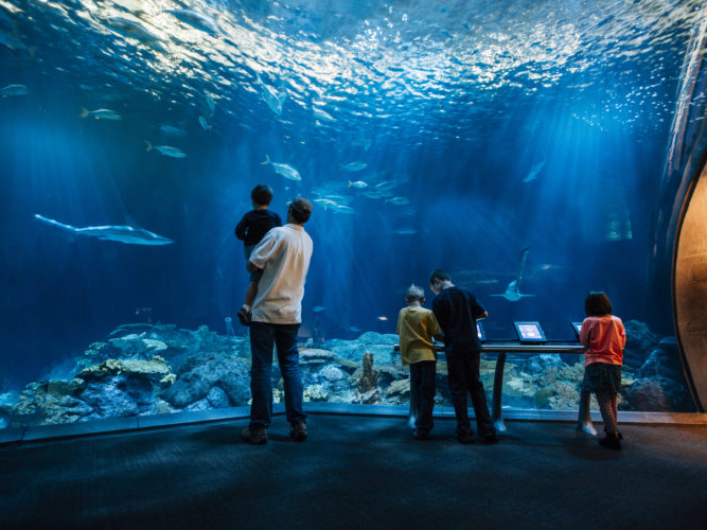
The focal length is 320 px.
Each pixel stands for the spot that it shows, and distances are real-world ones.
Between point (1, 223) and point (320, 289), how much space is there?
793 inches

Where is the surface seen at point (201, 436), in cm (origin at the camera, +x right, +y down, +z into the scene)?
(-126, 142, 267)

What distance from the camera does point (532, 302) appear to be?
73.3 feet

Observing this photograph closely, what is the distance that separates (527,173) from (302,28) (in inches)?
677

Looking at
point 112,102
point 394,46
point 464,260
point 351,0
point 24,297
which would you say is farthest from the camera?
point 464,260

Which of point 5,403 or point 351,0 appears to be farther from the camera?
point 5,403

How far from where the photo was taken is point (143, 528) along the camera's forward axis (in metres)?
1.32

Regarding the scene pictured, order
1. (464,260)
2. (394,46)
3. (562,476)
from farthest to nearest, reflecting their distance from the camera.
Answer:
(464,260), (394,46), (562,476)

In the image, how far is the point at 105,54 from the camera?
1019 centimetres

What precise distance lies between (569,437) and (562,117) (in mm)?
15055

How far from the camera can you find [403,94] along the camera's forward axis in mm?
11925

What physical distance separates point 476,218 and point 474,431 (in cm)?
2355

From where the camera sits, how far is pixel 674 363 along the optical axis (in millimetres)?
6732

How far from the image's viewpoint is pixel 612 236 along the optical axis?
19946 millimetres

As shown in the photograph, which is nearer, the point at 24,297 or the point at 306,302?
the point at 24,297

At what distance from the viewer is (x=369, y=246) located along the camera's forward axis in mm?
29745

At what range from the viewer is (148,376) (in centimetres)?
777

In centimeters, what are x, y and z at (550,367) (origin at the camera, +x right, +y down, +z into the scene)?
(658, 341, 1053)

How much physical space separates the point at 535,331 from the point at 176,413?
12.1ft

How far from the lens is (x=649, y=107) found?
40.1 ft

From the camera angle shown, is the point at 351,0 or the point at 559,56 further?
the point at 559,56

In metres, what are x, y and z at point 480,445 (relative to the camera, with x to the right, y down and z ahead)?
(1.08, 1.53, 2.68)

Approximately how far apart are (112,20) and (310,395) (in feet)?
28.1
